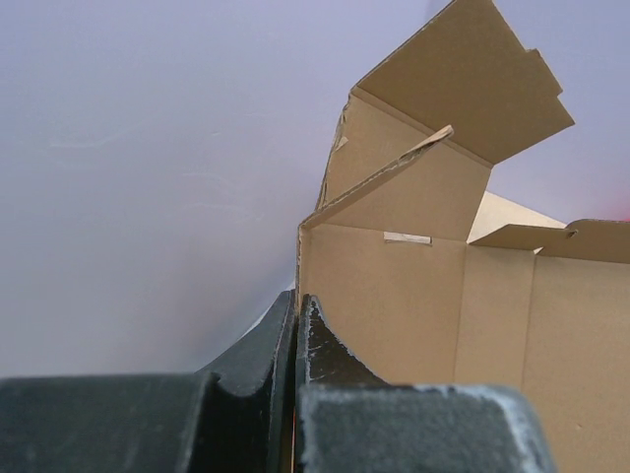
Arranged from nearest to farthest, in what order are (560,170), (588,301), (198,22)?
1. (198,22)
2. (588,301)
3. (560,170)

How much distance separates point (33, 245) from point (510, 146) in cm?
29.8

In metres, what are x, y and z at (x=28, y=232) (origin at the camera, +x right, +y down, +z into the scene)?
(-0.165, -0.004, 0.213)

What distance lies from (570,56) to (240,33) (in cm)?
42.6

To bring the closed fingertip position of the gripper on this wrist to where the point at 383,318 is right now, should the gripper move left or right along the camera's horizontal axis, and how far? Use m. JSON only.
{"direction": "right", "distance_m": 0.045}

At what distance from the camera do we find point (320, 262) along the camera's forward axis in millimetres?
184

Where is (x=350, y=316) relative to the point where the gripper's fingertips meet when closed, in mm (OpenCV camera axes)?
(24, 17, 56)

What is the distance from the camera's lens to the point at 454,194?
26.1cm

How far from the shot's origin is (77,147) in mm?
215

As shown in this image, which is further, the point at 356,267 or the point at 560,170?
the point at 560,170

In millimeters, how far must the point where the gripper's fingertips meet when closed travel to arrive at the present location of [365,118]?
96

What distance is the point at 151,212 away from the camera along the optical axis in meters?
0.282

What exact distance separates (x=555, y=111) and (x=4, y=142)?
288 millimetres

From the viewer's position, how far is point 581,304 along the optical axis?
0.280m

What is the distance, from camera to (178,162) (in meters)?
0.282

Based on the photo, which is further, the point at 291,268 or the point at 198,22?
the point at 291,268

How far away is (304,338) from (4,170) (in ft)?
0.622

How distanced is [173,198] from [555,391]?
31.9 centimetres

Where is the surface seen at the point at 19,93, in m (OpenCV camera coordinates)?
(-0.144, -0.070, 0.181)

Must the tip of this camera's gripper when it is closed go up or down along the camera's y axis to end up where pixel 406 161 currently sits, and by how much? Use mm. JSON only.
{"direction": "up", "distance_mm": 56}

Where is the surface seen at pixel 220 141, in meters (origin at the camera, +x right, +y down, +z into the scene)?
(-0.082, -0.079, 0.310)

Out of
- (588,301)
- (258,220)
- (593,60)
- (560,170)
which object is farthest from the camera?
(560,170)

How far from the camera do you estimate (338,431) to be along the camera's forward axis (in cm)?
3.0

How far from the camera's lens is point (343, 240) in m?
0.197

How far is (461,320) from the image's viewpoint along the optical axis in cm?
30.3

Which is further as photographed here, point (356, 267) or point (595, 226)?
point (595, 226)

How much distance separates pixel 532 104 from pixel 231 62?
20.5 cm
